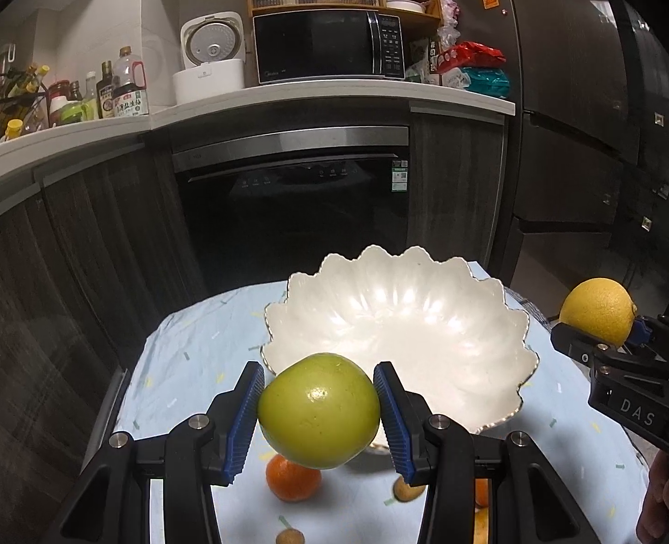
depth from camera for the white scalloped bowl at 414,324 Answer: 35.5cm.
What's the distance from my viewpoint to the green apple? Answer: 8.2cm.
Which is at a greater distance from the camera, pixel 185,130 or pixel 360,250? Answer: Pixel 360,250.
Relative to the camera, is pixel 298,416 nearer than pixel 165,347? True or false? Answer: True.
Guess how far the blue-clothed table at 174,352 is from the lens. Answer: 31.9cm.
